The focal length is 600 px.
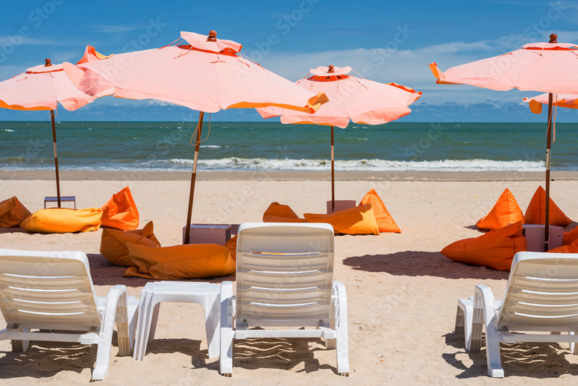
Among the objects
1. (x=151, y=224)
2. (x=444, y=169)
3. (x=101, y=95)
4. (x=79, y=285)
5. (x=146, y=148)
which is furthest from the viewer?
(x=146, y=148)

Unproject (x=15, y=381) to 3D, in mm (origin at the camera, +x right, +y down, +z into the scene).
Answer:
(-1510, 1042, 3426)

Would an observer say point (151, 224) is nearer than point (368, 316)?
No

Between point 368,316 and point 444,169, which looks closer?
point 368,316

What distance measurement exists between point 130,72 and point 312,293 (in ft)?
7.94

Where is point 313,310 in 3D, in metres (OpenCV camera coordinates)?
(0.15, 0.72, 3.67)

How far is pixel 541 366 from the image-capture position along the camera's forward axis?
12.0 ft

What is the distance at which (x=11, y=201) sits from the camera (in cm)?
849

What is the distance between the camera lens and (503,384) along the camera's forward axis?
336 cm

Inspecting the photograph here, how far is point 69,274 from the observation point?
10.5ft

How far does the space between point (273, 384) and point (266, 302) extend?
47 cm

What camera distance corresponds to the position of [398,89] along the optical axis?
25.2 ft

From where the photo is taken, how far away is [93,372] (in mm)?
3435

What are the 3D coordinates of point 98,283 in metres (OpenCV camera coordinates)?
(-1.73, 0.82, 5.61)

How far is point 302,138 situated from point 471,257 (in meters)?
34.6

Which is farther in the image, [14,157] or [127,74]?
[14,157]

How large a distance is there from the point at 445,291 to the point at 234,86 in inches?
102

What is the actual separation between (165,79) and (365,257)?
3.22 m

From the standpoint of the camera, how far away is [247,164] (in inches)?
910

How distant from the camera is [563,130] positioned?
5562 cm

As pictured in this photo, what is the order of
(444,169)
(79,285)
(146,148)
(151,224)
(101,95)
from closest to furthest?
(79,285)
(101,95)
(151,224)
(444,169)
(146,148)

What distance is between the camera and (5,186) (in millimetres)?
13921

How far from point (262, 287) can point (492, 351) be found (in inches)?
55.2
